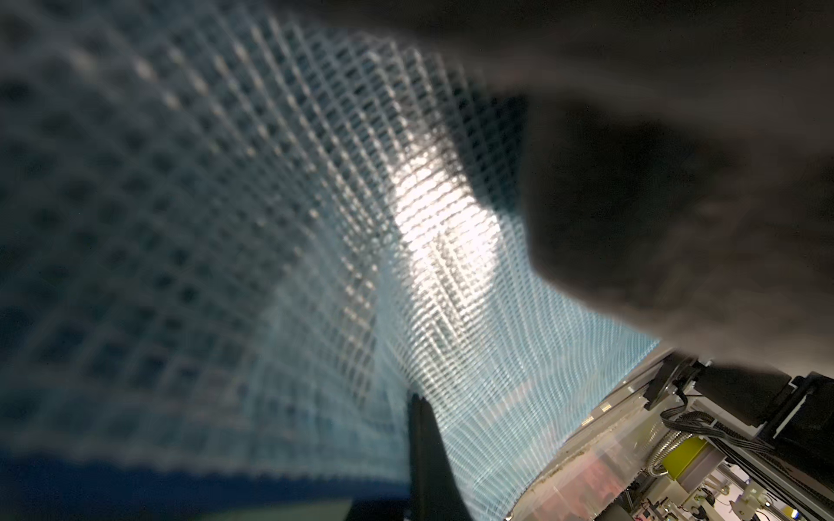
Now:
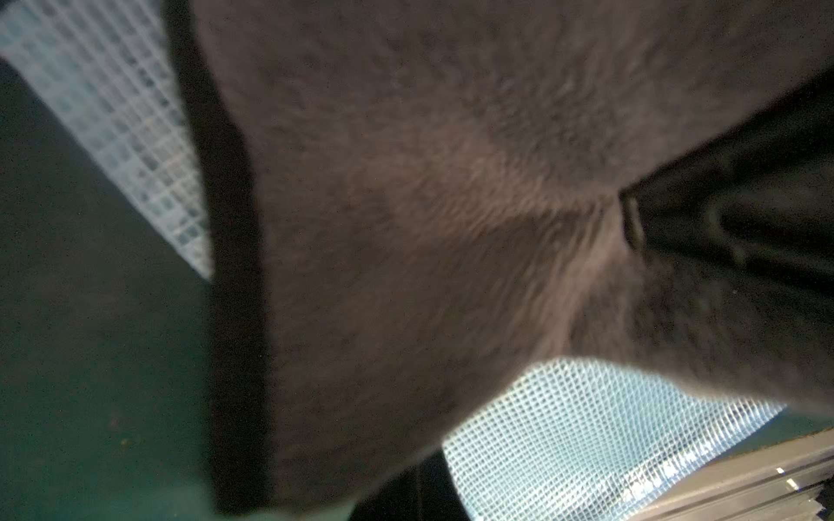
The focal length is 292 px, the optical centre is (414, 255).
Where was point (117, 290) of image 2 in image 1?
out of view
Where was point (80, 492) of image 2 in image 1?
out of view
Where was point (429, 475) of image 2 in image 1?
on the gripper
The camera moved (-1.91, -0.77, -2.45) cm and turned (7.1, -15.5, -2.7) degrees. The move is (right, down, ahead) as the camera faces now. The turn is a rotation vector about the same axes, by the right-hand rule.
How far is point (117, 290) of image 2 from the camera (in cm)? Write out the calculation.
Match in image 1: out of view, so can't triangulate
Estimated depth ≈ 6.3 cm
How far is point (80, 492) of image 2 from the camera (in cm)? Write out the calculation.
Match in image 1: out of view, so can't triangulate
Estimated depth ≈ 7.6 cm
